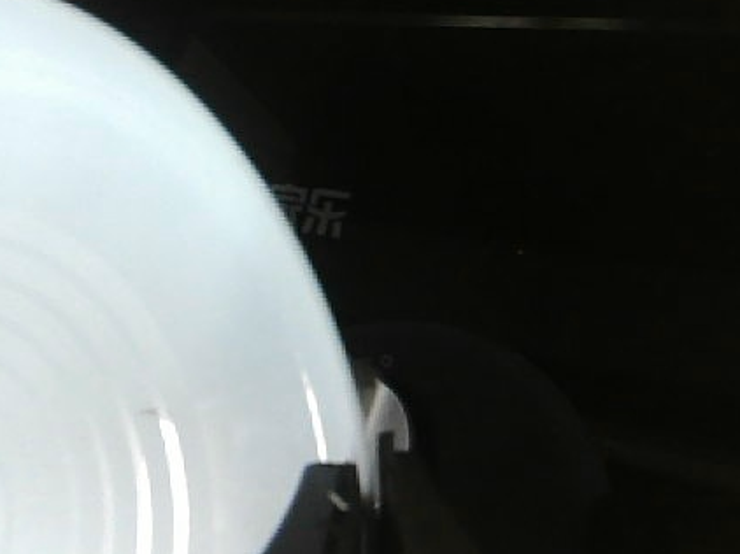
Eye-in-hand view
Question: In three-dimensional space, how far apart are the spot at (323, 188) and the spot at (591, 404)?
Answer: 10.3 cm.

Question: Quick one: depth of the spot at (623, 539)?
Answer: 21.0 cm.

Question: dist the spot at (591, 260) to the spot at (623, 539)?
Answer: 7.1 cm.

Question: Which is the more distant of the spot at (323, 188) and the spot at (591, 404)?
Answer: The spot at (323, 188).

Question: how far is it the spot at (400, 518) to the spot at (509, 200)
Answer: 16.2 cm.

